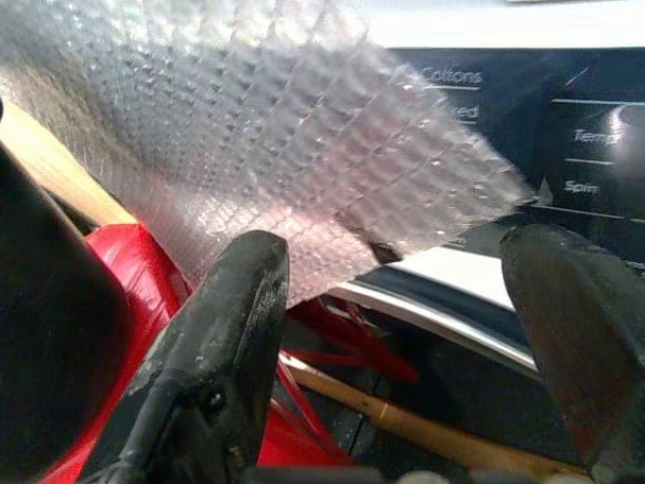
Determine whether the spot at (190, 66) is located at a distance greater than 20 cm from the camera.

no

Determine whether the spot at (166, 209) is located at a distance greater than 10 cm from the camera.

yes

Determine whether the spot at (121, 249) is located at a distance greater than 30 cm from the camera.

yes

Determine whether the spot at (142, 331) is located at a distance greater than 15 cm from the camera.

yes

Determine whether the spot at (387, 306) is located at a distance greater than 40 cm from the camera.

no

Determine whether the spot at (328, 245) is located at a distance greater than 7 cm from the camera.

yes

